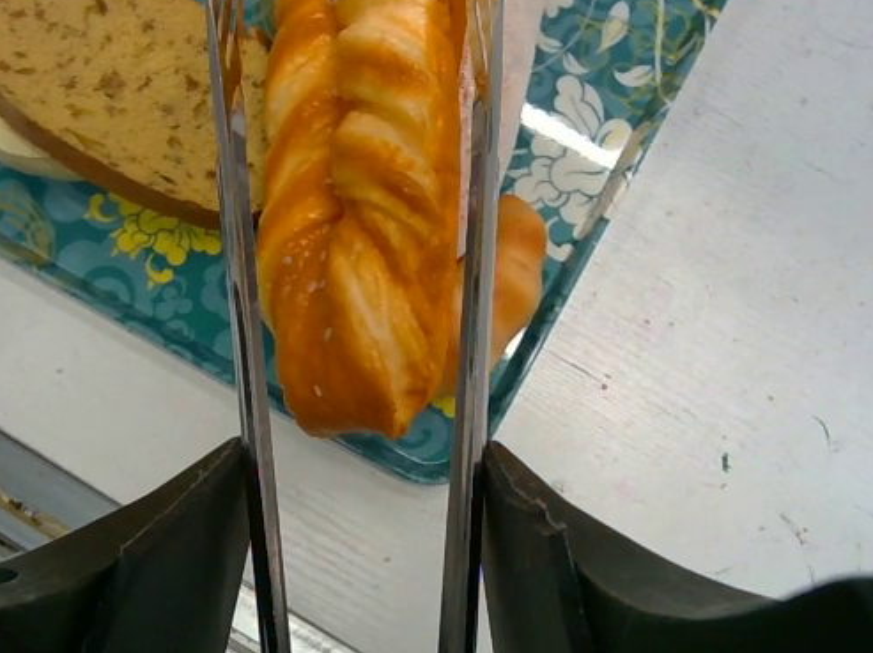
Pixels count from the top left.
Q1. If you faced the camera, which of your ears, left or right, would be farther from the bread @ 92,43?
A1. Left.

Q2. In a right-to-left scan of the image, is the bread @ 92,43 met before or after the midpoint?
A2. After.

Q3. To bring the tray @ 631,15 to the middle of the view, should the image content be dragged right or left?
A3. Left.

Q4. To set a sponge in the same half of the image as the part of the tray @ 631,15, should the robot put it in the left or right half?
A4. Right.

